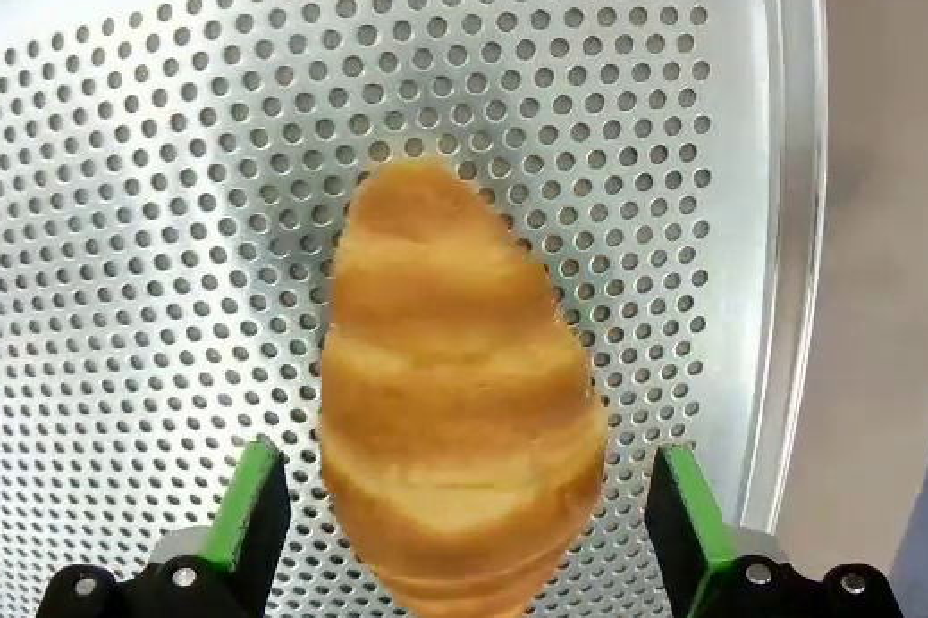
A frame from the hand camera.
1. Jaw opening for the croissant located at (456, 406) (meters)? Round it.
roughly 0.06 m
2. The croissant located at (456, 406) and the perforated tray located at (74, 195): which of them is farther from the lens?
the perforated tray
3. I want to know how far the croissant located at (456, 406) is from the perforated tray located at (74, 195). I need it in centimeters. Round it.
roughly 11 cm
